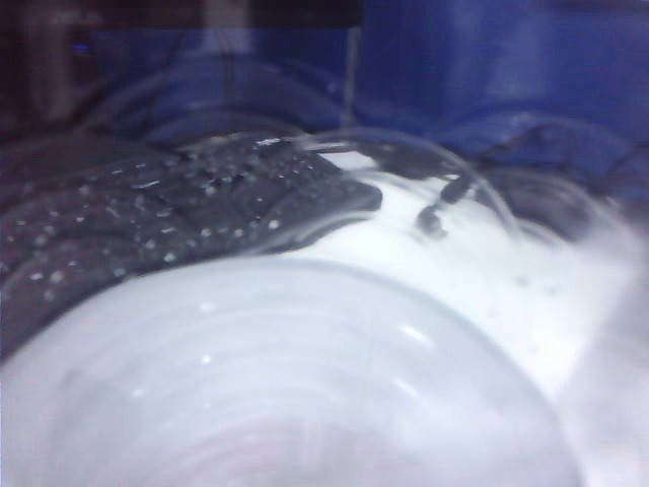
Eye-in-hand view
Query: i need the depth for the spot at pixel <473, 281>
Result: Approximately 316 millimetres
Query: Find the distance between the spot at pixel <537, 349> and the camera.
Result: Approximately 262 millimetres
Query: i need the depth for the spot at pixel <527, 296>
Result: Approximately 308 millimetres
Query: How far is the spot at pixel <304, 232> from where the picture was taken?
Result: Approximately 329 millimetres
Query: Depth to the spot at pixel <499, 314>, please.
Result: Approximately 287 millimetres
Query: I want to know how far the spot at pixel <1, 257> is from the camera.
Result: Approximately 243 millimetres
